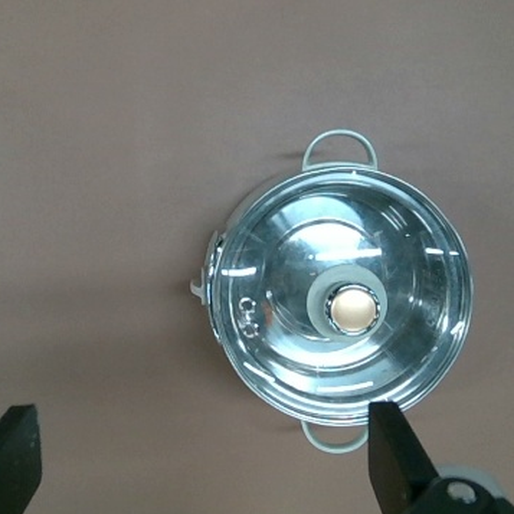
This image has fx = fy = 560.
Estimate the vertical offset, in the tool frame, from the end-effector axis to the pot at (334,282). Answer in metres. 0.040 m down
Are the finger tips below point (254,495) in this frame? No
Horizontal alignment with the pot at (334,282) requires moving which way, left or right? Right
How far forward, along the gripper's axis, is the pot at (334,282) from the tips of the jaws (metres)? 0.312 m
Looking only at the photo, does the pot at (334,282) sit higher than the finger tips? Yes
